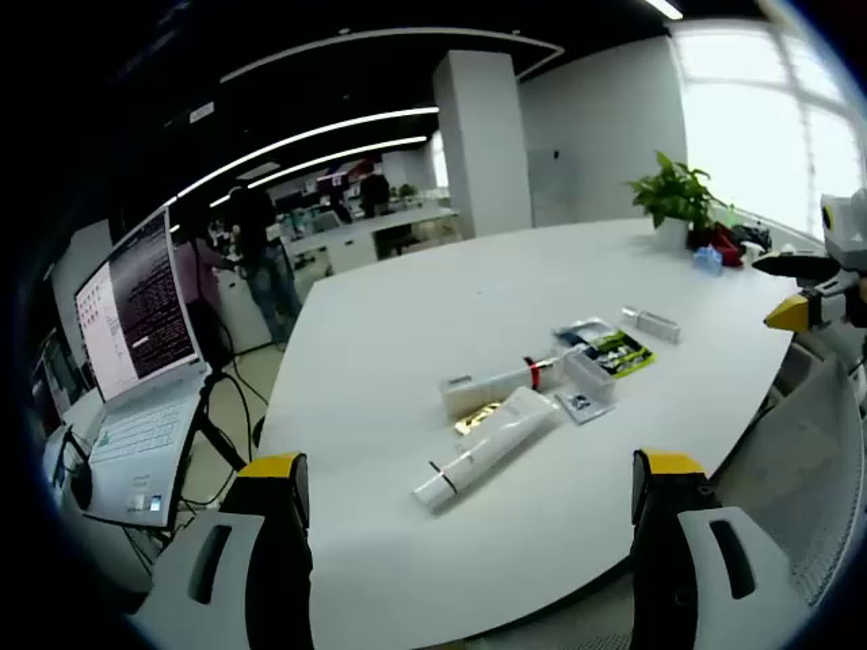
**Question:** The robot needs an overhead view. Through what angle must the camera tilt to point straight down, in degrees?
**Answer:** 62°

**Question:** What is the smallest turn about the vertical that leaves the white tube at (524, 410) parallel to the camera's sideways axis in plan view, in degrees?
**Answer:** 37°

